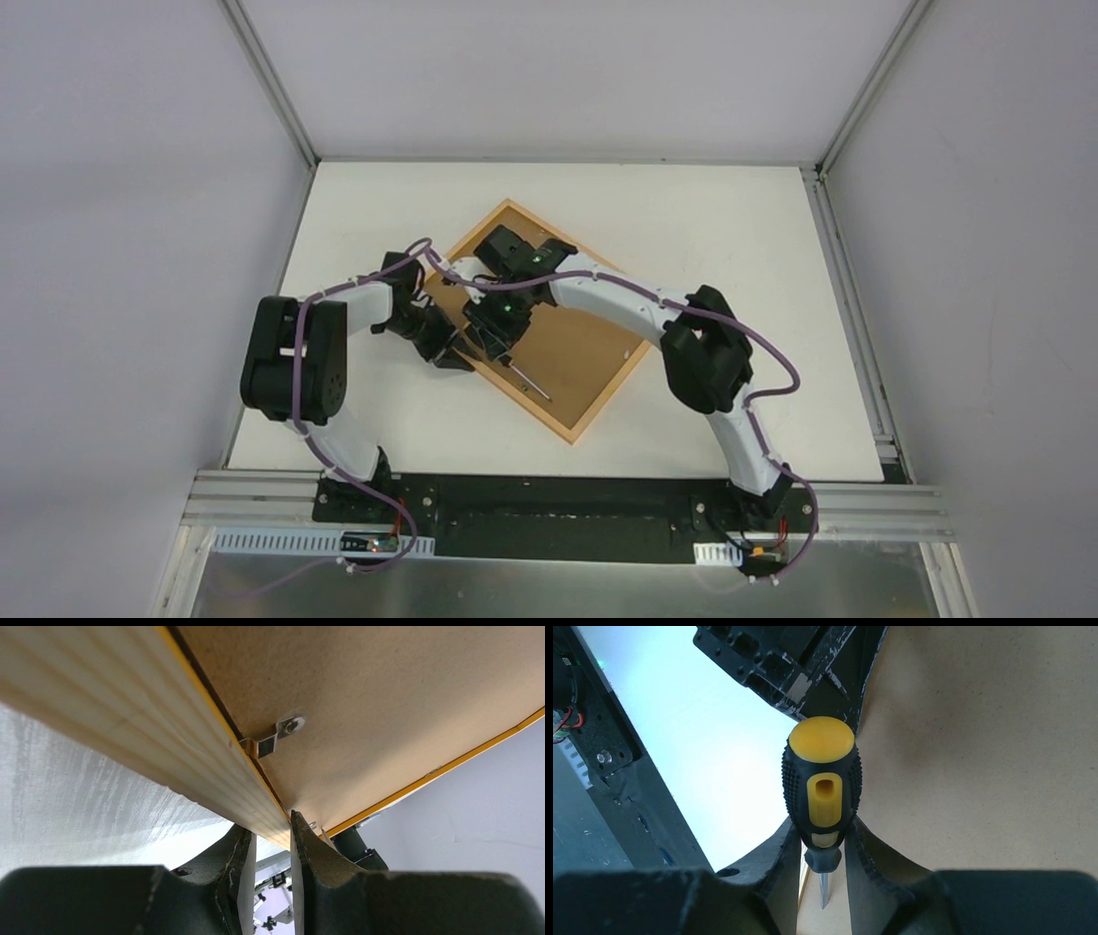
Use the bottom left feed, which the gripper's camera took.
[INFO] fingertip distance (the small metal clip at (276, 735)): 74 mm
